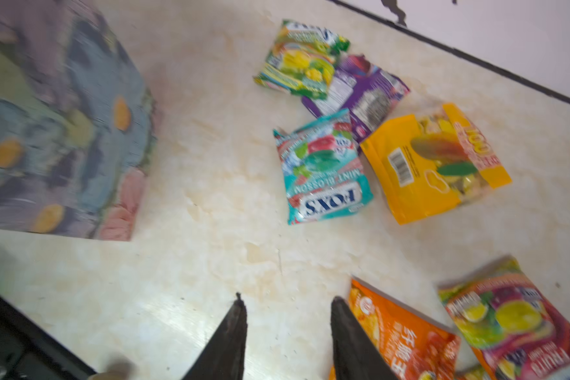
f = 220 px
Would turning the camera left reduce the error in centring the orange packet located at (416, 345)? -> no
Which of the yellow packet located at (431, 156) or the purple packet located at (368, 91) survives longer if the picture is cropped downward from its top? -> the yellow packet
